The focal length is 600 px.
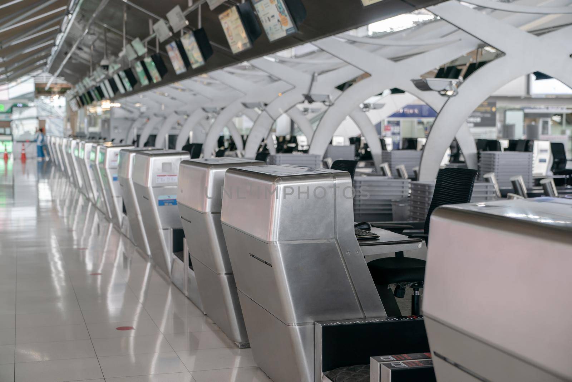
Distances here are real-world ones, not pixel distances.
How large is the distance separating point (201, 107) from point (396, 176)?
920 centimetres

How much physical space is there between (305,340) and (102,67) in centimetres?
1329

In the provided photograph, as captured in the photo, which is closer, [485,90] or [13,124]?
[485,90]

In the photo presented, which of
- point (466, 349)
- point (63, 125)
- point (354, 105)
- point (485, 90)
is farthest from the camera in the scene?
point (63, 125)

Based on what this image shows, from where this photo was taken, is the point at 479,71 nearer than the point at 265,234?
No

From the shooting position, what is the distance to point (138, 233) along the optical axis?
734cm

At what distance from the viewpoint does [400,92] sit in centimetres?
2239

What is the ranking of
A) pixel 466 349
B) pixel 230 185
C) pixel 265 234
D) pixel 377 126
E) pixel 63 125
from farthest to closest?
pixel 63 125 > pixel 377 126 > pixel 230 185 > pixel 265 234 > pixel 466 349

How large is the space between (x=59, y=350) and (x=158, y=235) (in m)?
2.24

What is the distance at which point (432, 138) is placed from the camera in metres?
8.11

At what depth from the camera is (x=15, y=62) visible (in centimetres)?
2358

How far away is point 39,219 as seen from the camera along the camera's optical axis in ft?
32.9

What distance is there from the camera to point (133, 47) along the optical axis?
1245 centimetres

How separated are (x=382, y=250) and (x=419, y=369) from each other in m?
1.12

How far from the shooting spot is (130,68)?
14.9 metres

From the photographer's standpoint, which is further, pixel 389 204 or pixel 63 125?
pixel 63 125

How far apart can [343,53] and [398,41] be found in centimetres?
153

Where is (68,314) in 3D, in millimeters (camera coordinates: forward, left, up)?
(4793, 1737, -989)

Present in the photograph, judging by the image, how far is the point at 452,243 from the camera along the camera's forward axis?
5.93 ft

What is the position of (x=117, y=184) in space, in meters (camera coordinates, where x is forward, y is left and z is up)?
(9.00, 2.53, 0.10)

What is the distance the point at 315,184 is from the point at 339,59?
11.7m

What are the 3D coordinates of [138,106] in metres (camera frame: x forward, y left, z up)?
(30.12, 7.43, 4.24)

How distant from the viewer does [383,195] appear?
906cm
